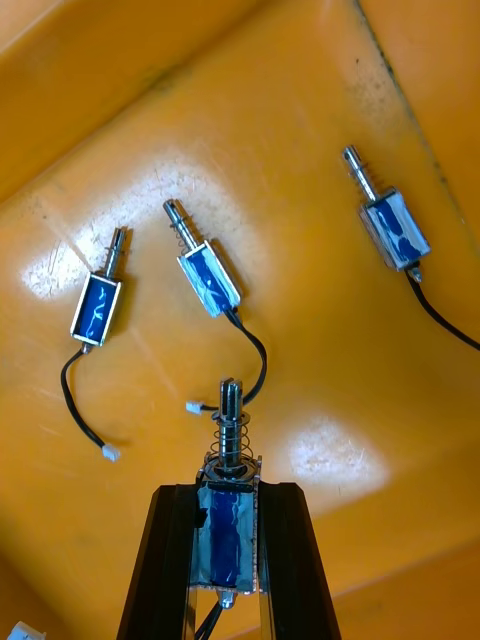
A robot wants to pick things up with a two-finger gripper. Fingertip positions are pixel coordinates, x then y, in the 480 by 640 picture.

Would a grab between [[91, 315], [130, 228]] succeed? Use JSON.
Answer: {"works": false, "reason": "finger_hits_object"}

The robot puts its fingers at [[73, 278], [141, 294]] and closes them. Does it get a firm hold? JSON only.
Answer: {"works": true}

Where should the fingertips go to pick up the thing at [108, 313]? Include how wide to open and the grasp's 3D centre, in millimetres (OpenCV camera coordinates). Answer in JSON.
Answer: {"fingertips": [[69, 270], [148, 298]], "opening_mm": 39, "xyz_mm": [-55, -12, 179]}

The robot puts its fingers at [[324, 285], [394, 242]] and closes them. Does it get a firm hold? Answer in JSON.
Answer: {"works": false, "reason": "finger_hits_object"}

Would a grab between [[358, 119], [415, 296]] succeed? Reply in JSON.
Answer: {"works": true}

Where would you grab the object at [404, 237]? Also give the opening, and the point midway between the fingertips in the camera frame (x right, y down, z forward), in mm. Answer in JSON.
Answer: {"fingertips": [[340, 237], [425, 190]], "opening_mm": 38, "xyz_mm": [62, -40, 162]}

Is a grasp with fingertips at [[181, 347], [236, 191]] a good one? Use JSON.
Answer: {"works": true}

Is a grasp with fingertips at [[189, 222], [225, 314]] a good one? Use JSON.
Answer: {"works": false, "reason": "too_narrow"}

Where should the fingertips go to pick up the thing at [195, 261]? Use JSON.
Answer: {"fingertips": [[171, 289], [246, 244]]}

